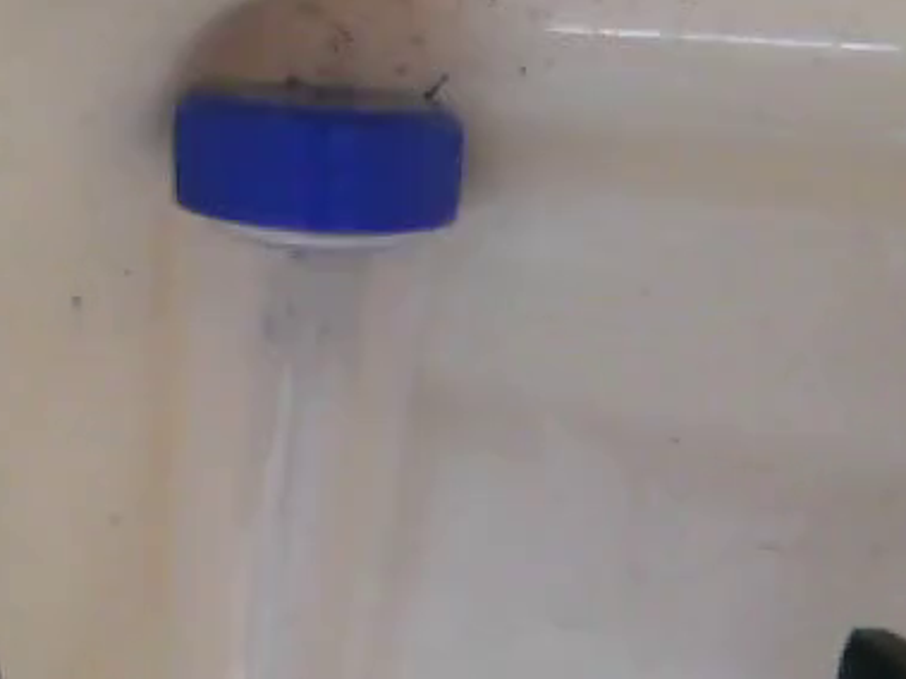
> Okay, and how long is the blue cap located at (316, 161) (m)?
Approximately 0.032 meters.
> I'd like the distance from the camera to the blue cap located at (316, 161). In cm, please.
Approximately 12.3 centimeters.
